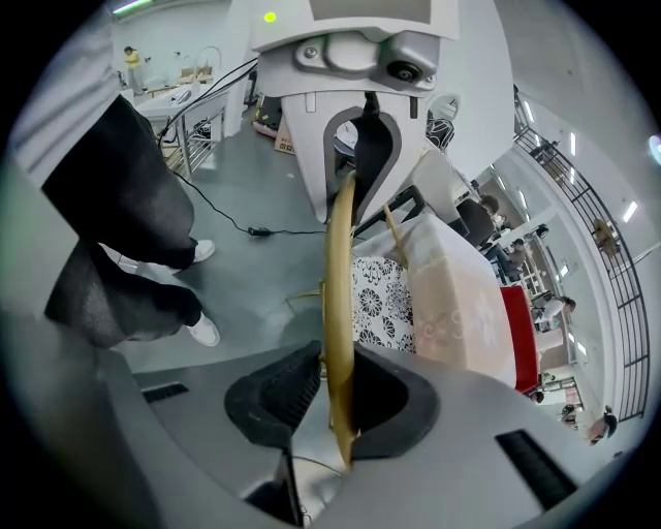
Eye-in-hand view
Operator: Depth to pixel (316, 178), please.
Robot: 10.5cm
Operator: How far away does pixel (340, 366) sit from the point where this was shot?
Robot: 8.5cm
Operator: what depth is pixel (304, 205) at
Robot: 113.2cm
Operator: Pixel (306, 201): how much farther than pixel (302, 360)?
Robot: 107.7cm
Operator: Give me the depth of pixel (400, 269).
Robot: 48.1cm
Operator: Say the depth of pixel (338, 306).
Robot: 9.7cm
